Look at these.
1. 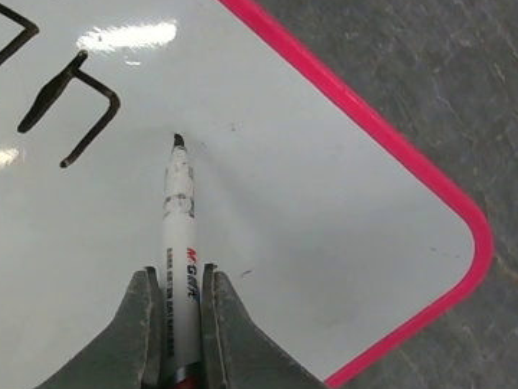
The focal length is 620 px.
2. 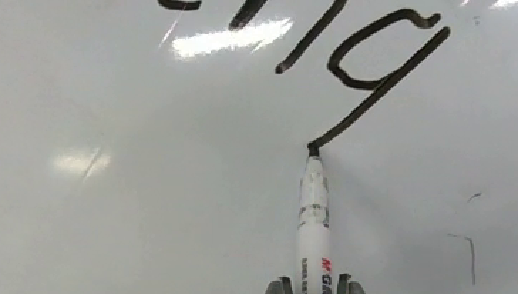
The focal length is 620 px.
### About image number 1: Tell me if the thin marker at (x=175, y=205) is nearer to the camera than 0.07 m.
no

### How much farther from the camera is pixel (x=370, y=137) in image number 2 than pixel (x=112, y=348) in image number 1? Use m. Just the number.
0.087

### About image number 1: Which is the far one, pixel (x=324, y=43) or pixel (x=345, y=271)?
pixel (x=324, y=43)

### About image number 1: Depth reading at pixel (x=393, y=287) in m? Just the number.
0.221

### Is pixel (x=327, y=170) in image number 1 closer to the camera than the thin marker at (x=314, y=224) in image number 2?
no

